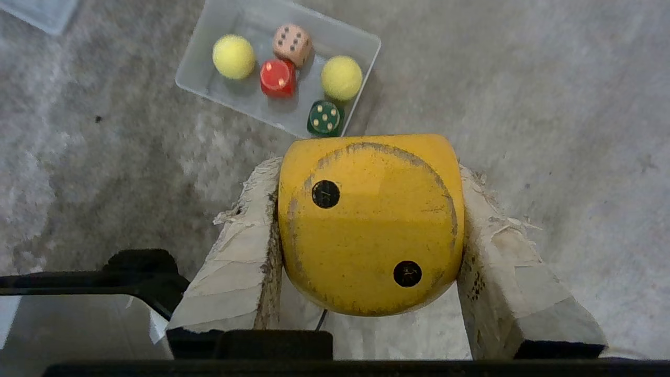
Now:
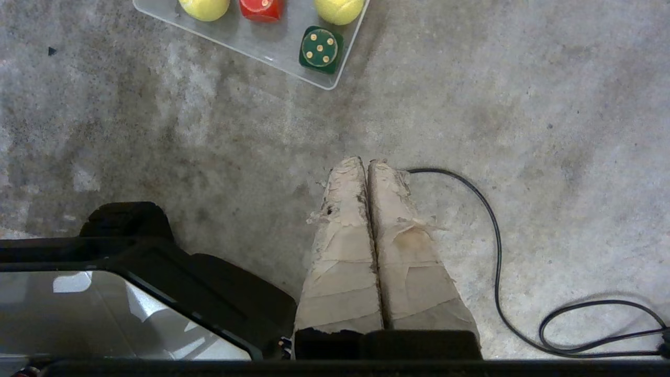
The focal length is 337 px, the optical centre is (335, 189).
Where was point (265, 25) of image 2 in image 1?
[279, 100]
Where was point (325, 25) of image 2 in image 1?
[330, 99]
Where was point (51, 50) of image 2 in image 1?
[98, 118]
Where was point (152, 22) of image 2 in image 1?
[186, 97]
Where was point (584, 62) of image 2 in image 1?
[549, 132]
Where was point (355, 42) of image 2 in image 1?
[354, 113]
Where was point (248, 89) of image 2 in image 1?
[262, 151]
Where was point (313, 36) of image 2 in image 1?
[319, 108]
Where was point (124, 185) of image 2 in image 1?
[142, 235]
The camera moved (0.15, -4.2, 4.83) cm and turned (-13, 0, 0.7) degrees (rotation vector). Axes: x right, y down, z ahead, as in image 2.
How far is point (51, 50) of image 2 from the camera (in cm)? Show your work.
Same point in image 1: (98, 118)
Lens distortion: small
Without the rotation = (98, 118) rotated by (13, 0, -0.7) degrees = (78, 36)
Disparity in x = 78 - 51 = 27 px
Pixels from centre = 78 - 335 = -257 px
Depth = (focal length * move right - pixels from centre * move ahead) / disparity = (337 * 0.15 - (-257) * 4.83) / 27 = (50.55 - (-1241.31)) / 27 = 1291.86 / 27 = 47.8 cm
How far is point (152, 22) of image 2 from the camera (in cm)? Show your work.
Same point in image 1: (186, 97)
Lens distortion: small
Without the rotation = (186, 97) rotated by (13, 0, -0.7) degrees = (170, 10)
Disparity in x = 170 - 152 = 18 px
Pixels from centre = 170 - 335 = -165 px
Depth = (focal length * move right - pixels from centre * move ahead) / disparity = (337 * 0.15 - (-165) * 4.83) / 18 = (50.55 - (-796.95)) / 18 = 847.5 / 18 = 47.1 cm
